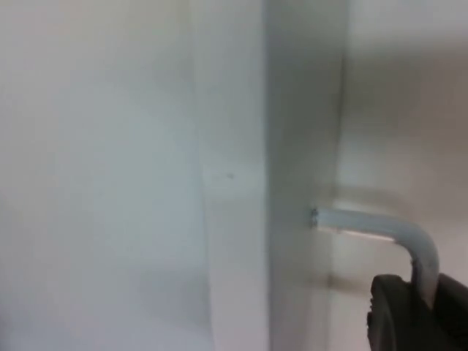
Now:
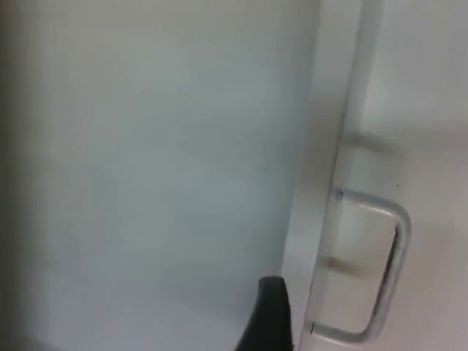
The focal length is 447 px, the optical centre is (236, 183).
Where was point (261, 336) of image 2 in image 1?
on the gripper
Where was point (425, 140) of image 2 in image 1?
out of view
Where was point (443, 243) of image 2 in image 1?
out of view
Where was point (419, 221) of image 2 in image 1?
out of view
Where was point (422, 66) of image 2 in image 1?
out of view
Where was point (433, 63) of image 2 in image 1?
out of view
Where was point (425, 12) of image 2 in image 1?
out of view
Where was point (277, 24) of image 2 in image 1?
out of view
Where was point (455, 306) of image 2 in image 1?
out of view
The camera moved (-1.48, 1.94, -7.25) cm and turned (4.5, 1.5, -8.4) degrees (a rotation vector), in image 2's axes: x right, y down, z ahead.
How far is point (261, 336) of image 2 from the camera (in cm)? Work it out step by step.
In image 1: it moves with the camera, so can't triangulate
Depth by eye ≈ 8.7 cm
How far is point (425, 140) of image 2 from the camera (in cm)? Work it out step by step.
In image 1: out of view, so can't triangulate
Depth by eye ≈ 19.3 cm
